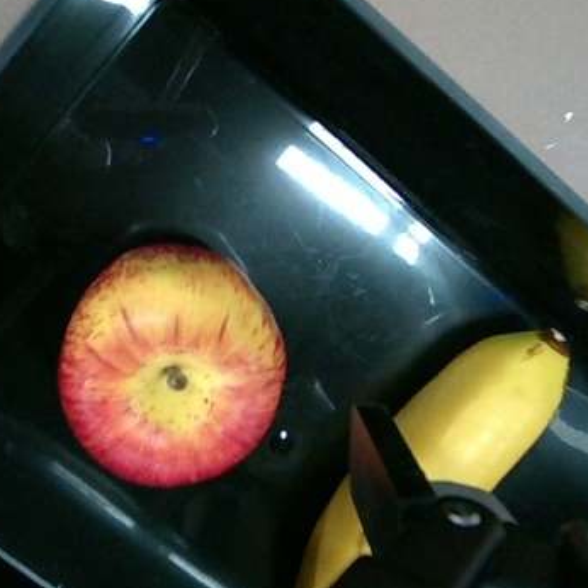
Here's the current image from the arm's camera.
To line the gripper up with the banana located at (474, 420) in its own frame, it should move 11 centimetres right and 2 centimetres down.
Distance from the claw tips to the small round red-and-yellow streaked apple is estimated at 3 centimetres.
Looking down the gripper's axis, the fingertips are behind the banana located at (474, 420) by 7 centimetres.
